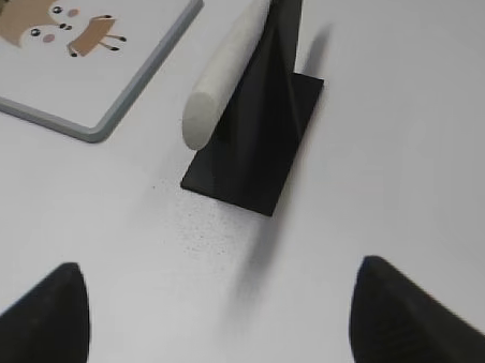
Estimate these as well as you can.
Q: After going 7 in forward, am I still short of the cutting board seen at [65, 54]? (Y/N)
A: Y
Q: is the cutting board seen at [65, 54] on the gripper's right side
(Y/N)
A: N
